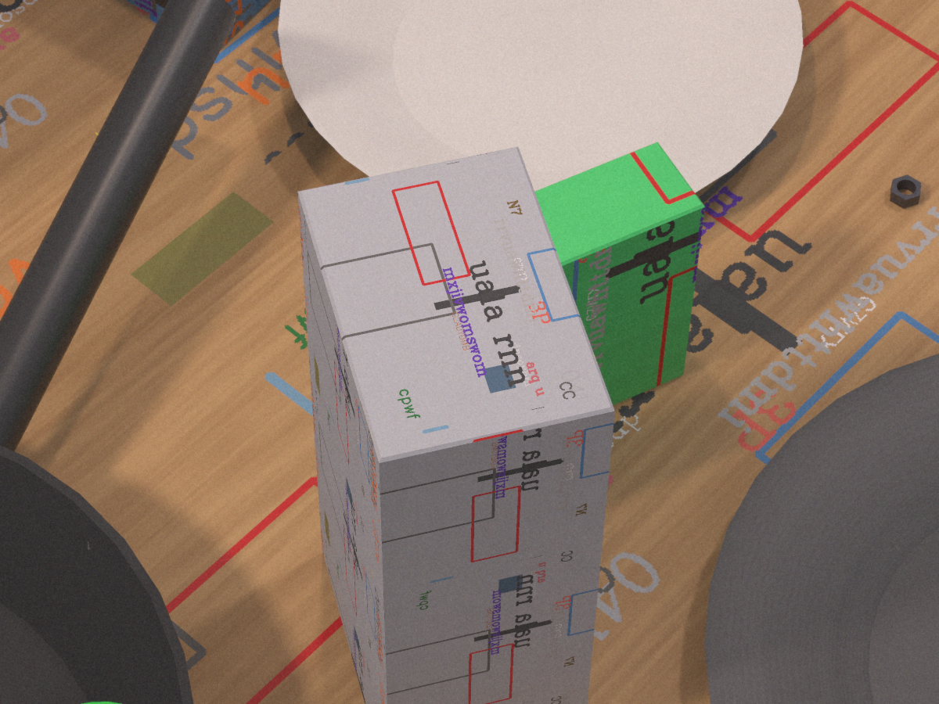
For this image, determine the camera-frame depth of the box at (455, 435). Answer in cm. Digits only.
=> 63.7
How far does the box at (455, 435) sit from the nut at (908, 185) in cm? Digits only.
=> 31.9
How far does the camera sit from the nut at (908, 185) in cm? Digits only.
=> 90.8
